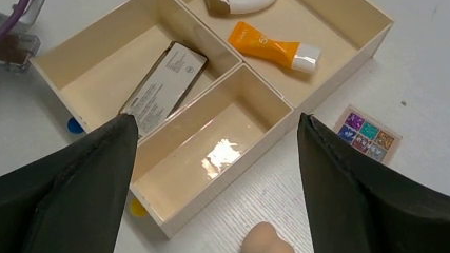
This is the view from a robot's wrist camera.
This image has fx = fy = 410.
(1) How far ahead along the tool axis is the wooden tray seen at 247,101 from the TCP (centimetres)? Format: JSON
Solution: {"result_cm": 19.9}
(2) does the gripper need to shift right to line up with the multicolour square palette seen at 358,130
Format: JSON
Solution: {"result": true}
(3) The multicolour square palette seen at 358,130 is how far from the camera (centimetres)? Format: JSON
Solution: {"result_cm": 47.1}
